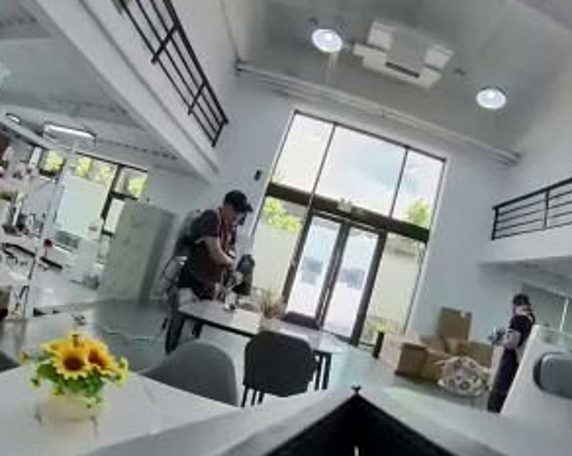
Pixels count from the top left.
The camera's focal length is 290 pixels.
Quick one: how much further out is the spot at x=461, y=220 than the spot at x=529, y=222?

~1.37 m

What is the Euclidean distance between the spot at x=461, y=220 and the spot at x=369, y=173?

~2.21 m

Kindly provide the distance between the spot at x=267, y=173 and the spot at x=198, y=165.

~1.36 m

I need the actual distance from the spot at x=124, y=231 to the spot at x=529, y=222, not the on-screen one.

~7.45 m

